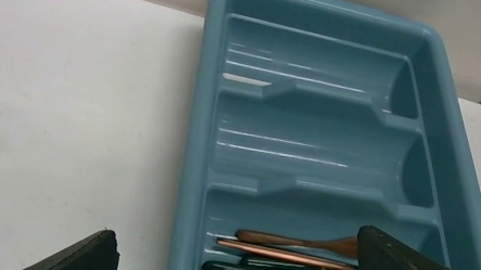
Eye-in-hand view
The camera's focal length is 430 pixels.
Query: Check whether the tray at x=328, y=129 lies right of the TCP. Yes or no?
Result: yes
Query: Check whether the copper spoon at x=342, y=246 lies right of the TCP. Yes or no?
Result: yes
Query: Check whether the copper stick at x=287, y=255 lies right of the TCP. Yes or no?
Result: yes
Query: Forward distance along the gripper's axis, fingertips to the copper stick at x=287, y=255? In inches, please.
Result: ~5.3 in
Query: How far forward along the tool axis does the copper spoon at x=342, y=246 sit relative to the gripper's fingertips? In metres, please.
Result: ~0.151 m
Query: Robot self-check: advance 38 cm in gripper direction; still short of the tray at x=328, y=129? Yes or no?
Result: no
